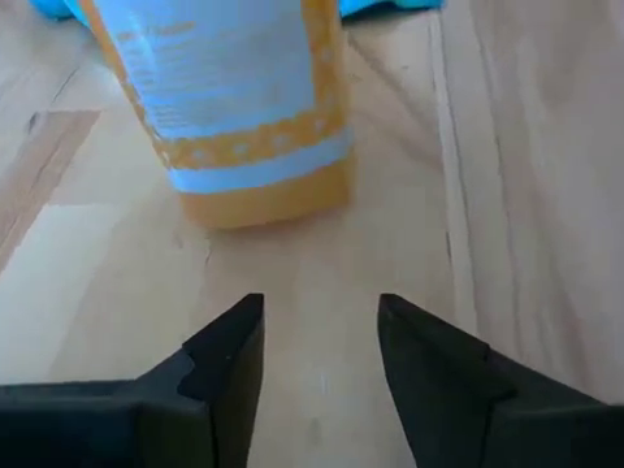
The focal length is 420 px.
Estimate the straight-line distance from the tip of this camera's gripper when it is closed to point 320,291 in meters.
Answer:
0.05

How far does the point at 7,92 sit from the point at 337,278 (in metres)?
0.26

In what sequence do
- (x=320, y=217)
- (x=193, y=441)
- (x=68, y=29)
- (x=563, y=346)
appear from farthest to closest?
(x=68, y=29)
(x=320, y=217)
(x=563, y=346)
(x=193, y=441)

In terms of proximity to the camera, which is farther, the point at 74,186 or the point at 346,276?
the point at 74,186

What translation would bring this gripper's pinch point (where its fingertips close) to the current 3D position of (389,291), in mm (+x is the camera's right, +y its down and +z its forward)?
(25, 1, 44)

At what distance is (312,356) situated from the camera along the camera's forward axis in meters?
0.14

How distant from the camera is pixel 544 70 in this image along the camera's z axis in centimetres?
21.8

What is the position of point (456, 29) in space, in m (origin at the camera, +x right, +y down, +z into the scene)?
(0.083, -0.119, 0.250)

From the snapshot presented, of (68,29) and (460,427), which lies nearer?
(460,427)

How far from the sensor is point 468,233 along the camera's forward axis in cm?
16.5

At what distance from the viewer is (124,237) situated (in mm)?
181

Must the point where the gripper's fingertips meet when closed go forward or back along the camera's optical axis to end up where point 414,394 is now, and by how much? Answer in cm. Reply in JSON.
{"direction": "back", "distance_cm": 2.5}

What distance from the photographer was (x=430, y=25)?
0.25 m

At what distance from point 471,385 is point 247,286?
10.7 centimetres

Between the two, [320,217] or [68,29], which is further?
[68,29]

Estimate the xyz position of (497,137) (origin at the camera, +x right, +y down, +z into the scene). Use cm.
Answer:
(8.3, -4.3, 19.4)

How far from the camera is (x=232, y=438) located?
0.224 ft

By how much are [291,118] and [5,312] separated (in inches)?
5.53

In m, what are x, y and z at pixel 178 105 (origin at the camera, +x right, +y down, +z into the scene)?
(-0.043, -0.041, 0.132)

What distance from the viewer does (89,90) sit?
256 millimetres

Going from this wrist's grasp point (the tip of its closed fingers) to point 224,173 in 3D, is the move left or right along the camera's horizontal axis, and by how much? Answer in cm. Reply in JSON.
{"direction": "left", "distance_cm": 3.4}

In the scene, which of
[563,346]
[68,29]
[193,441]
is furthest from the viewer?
[68,29]

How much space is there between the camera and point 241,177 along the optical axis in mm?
152

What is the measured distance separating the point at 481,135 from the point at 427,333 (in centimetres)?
14.1

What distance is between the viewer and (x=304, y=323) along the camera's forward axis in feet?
0.49

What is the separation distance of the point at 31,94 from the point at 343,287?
0.25 meters

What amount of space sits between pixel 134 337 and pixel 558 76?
22.9 centimetres
